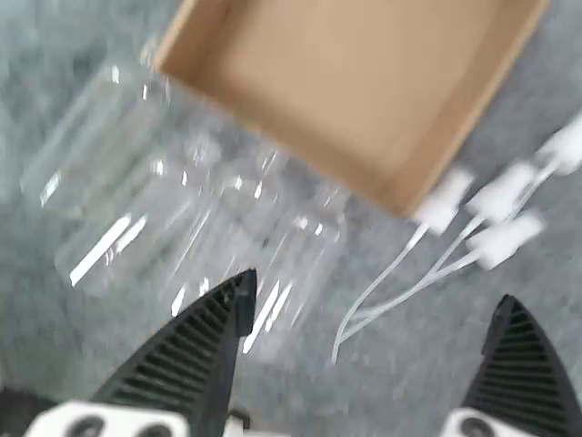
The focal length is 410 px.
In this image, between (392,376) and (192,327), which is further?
(392,376)

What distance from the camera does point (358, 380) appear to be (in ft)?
0.919

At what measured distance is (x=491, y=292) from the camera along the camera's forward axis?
27.6 centimetres

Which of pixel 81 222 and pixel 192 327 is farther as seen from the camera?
pixel 81 222

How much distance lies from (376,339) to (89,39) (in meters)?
0.270

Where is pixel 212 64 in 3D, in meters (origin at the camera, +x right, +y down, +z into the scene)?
(-0.056, -0.100, 0.267)

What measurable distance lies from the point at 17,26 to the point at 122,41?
6.8cm

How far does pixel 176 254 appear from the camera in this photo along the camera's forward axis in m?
0.272

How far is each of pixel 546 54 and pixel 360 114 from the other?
0.124 m

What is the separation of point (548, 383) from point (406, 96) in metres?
0.219

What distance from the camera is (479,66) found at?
24.9cm

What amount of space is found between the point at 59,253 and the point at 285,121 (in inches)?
6.79

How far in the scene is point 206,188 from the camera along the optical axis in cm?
26.9

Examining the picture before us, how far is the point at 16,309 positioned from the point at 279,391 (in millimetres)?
184

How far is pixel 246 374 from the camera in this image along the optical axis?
27.9cm

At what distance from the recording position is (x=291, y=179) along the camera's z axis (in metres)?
0.269

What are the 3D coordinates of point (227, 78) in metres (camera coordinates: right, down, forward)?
(-0.046, -0.092, 0.268)

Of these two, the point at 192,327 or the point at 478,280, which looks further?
the point at 478,280

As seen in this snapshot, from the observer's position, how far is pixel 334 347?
10.95 inches

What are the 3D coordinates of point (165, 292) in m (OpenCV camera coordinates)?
(-0.088, 0.049, 0.274)

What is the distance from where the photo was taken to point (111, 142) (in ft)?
0.872
